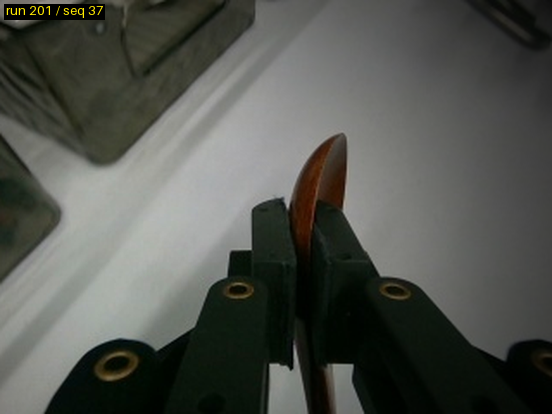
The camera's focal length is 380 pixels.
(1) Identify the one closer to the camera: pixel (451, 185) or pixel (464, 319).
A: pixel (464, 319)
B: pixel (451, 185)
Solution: A
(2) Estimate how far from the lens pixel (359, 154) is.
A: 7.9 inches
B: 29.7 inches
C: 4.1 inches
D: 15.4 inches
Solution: A
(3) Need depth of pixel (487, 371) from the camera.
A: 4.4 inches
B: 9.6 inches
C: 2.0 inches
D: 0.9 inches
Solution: C
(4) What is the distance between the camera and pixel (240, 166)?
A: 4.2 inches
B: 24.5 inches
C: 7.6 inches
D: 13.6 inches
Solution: C
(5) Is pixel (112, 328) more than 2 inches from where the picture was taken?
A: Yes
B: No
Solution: A
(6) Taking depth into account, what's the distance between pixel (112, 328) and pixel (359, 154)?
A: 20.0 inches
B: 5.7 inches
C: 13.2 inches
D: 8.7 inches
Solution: B
